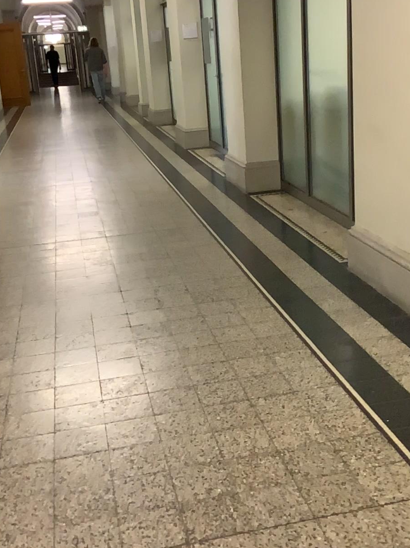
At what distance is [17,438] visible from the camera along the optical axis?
2.88 meters

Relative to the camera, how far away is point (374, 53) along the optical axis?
3.85 metres

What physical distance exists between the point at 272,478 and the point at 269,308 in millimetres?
1599

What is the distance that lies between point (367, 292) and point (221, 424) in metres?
1.66

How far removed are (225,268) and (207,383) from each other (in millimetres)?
1582

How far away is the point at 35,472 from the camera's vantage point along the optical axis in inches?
104

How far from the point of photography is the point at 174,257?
4.99 m

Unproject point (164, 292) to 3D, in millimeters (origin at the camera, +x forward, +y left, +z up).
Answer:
(4396, 247, -107)

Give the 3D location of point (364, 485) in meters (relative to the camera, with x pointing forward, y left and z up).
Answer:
(2.44, -0.53, -0.70)

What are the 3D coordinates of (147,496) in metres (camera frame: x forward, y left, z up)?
(2.47, 0.19, -0.74)

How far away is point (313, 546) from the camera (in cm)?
217

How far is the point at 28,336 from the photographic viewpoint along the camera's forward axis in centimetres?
389

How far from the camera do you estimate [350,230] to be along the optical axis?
15.3 feet

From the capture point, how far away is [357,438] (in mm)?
2710

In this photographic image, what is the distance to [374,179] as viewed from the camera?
418 centimetres
